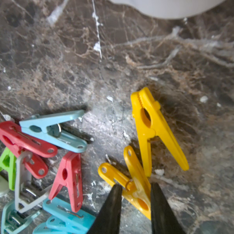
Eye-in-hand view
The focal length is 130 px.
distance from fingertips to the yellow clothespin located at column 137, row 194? Close to 0.1 inches.
